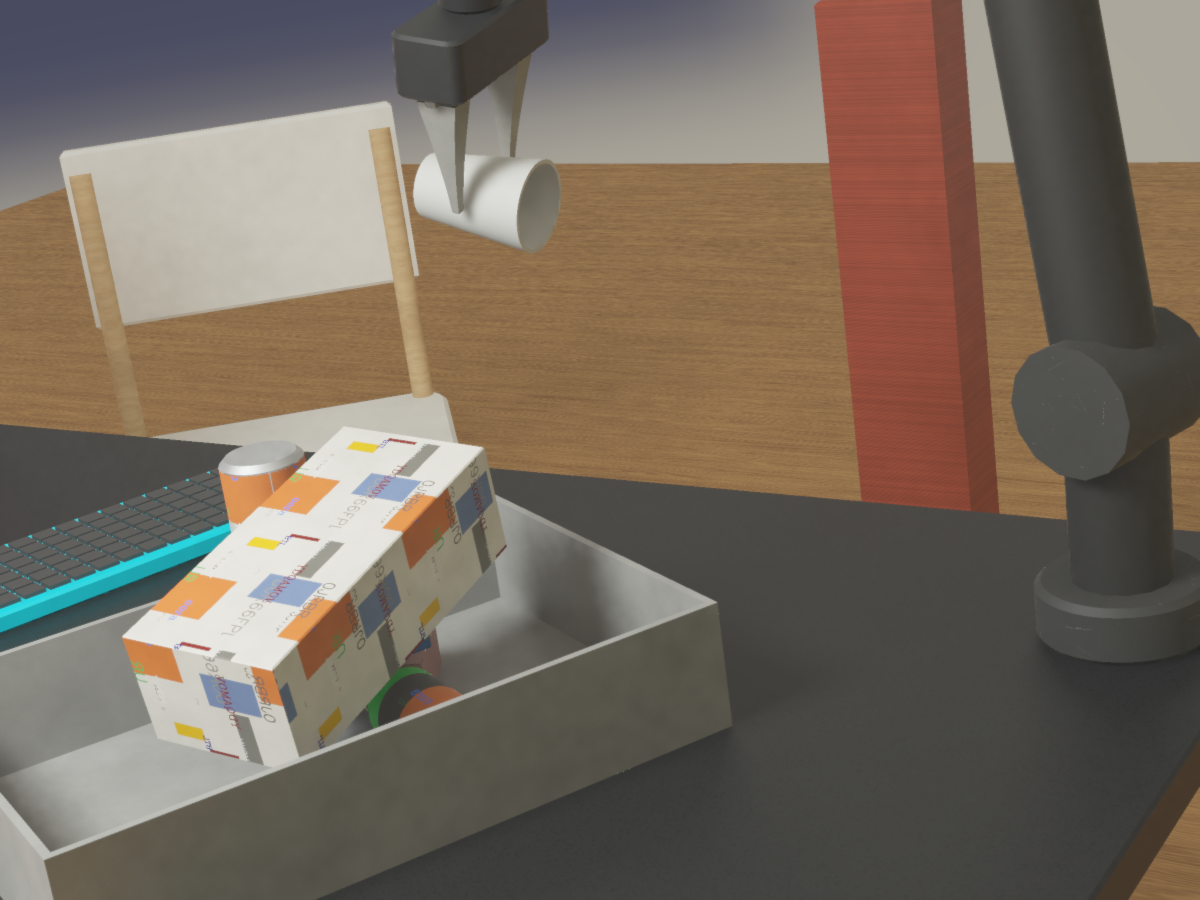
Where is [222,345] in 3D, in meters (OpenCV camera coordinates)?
(-0.880, -0.243, 4.971)

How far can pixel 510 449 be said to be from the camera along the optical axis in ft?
13.133

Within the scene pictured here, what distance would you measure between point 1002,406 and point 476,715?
2.899 meters

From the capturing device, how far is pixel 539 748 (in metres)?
1.117

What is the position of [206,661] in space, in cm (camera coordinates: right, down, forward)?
(-19.7, 10.6, 106.7)

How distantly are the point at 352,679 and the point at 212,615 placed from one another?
7.9cm

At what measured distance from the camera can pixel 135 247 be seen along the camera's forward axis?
2.723 metres

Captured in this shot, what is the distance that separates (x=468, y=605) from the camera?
1.378 meters

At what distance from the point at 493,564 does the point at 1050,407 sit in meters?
0.394

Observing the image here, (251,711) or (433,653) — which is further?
(433,653)

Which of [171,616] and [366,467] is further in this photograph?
[366,467]

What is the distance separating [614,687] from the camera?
1.134m

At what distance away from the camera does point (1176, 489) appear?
3395 millimetres

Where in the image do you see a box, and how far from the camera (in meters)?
[317,597], 1.090 meters

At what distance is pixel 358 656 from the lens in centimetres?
110.8

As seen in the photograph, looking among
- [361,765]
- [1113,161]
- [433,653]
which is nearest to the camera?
[361,765]

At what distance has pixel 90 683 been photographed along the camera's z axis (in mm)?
1252

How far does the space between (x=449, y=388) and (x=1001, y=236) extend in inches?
55.86
